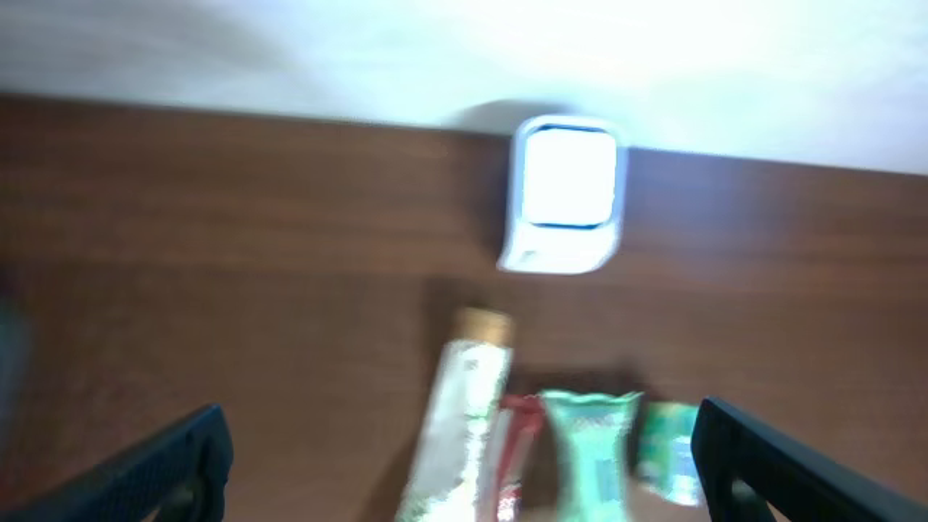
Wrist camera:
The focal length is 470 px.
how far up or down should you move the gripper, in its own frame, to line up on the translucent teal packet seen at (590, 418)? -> Down 20.6cm
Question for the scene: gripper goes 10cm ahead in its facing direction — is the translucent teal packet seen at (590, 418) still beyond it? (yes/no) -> Yes
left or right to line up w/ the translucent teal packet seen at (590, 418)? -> Right
